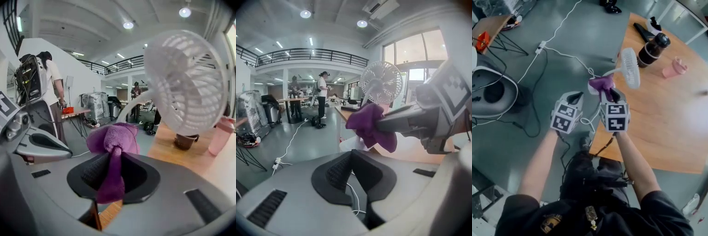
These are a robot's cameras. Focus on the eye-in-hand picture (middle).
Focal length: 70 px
Could you check if the fan @ 382,83 is closer to the camera than 0.13m? Return a boolean. false
How far off is the spot at pixel 303,67 from whoever took this picture, in m? No need to be exact. Digits only. 2.6
Give the 3D distance separating the fan @ 382,83 and the spot at pixel 303,67. Give it in m. No need to be exact. Digits only. 4.4
Tell me if the spot at pixel 299,104 is beyond 0.8m from the camera. Return a boolean. true
Depth estimate for the spot at pixel 303,145, please. Give it in m. No need to be exact. Digits only. 1.0
I'd like the distance from the camera to the spot at pixel 328,128. Give it in m. No need to be exact. Digits only. 1.7
Where along the depth axis is the spot at pixel 358,93, counting from the camera, in m? No need to be exact. Digits only. 4.9
